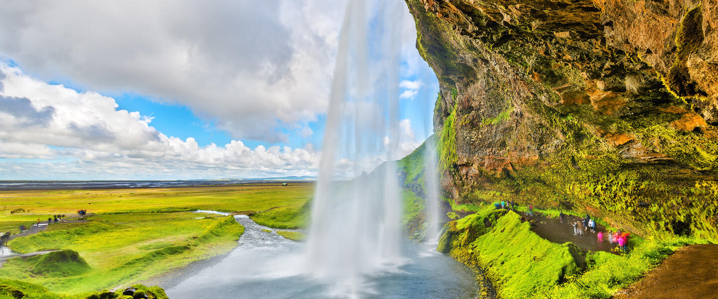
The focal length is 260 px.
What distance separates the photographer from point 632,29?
8.23 metres

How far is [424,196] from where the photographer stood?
49.1 m

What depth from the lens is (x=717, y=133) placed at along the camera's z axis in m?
9.88

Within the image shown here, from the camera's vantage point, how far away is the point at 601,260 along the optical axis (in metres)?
16.1

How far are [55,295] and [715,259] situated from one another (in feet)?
98.7

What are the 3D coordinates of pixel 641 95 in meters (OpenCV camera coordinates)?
(11.91, -2.28, 10.93)

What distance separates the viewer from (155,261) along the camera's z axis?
25156 mm

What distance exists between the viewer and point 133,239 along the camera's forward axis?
33.3 meters

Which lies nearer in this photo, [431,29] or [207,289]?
[207,289]

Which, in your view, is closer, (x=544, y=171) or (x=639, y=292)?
(x=639, y=292)

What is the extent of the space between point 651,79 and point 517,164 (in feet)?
62.5

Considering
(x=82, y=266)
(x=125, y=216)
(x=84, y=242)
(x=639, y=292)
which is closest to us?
(x=639, y=292)

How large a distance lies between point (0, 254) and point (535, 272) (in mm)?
44998

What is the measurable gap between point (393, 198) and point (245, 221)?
32622 millimetres

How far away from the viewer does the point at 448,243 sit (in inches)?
1116

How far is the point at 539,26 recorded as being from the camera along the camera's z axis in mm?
11227

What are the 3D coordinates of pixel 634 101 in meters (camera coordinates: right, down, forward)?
(12.26, -2.12, 11.52)

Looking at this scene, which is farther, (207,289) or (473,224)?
(473,224)

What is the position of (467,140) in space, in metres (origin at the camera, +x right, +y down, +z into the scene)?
(14.18, -1.20, 33.75)

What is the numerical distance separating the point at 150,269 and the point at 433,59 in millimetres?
37392

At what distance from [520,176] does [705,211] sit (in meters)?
13.9

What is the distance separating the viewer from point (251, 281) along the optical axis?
20.7 meters

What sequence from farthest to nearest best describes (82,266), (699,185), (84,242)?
(84,242)
(82,266)
(699,185)
